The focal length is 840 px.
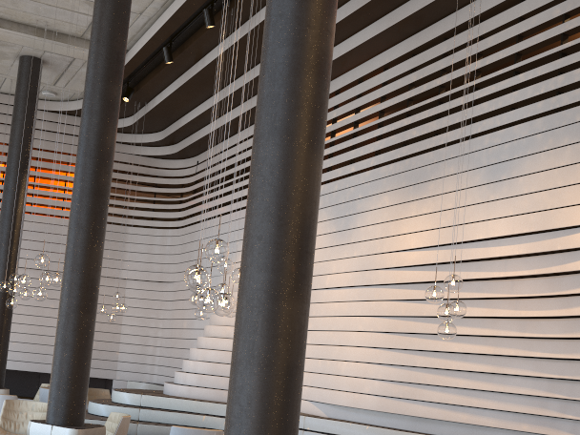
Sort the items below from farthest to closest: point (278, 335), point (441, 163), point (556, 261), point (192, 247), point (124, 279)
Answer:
1. point (124, 279)
2. point (192, 247)
3. point (441, 163)
4. point (556, 261)
5. point (278, 335)

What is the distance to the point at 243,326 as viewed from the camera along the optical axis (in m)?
4.15

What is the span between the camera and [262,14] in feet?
35.5

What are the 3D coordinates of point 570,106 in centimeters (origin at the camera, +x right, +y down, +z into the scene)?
(243, -95, 759)

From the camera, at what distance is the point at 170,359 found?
15.5 metres

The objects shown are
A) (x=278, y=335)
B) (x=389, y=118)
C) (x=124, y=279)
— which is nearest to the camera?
(x=278, y=335)

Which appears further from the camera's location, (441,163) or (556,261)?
(441,163)

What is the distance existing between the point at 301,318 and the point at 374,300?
5.67 meters

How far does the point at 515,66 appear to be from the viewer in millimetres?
8279

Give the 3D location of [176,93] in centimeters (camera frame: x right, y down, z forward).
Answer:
(-187, -204, 1397)

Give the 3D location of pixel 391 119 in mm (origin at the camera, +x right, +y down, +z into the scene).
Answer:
(1196, -1146, 10211)

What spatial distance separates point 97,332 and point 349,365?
7.59 meters

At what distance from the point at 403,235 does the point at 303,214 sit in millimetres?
5300

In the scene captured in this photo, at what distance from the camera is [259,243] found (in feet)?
13.8

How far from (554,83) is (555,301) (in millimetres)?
1931

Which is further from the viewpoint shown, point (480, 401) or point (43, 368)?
point (43, 368)

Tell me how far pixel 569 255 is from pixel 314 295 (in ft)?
14.0

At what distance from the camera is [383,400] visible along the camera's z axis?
9453 mm

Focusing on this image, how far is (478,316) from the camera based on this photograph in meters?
8.43

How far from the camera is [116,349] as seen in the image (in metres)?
16.1

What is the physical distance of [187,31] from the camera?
12.2 meters

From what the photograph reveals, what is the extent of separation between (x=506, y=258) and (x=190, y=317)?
793 centimetres

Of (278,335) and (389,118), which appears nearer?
(278,335)
